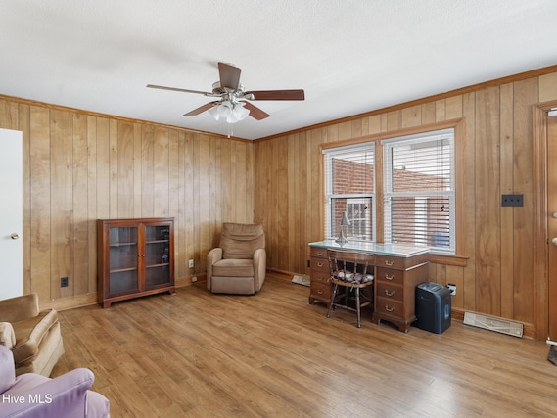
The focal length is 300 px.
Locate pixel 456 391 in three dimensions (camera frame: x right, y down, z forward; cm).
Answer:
(123, 126, 209)

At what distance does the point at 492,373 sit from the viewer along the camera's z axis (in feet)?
7.52

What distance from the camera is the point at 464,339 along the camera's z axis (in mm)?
2878

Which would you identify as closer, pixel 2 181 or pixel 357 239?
pixel 2 181

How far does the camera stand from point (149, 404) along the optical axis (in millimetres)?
1949

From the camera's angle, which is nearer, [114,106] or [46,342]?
[46,342]

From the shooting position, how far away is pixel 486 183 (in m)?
3.13

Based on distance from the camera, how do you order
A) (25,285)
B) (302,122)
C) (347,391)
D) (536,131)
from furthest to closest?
(302,122), (25,285), (536,131), (347,391)

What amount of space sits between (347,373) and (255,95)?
2318 mm

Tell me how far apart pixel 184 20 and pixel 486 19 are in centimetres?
204

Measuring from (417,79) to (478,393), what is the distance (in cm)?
273

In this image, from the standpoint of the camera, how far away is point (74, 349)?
106 inches

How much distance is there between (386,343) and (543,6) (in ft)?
9.09

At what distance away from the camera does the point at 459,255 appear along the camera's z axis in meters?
3.30

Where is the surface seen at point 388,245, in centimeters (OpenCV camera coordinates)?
(135, 45, 371)

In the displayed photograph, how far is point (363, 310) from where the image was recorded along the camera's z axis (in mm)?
3632

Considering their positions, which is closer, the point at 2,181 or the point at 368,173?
the point at 2,181

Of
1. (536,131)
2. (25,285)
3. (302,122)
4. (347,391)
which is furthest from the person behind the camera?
(302,122)

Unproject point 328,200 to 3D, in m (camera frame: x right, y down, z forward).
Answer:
(0.78, -0.14, 4.69)

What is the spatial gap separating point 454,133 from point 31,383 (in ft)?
13.3

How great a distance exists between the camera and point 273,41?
232 centimetres

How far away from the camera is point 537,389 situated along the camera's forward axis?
209 cm

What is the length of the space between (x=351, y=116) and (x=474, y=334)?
297 centimetres
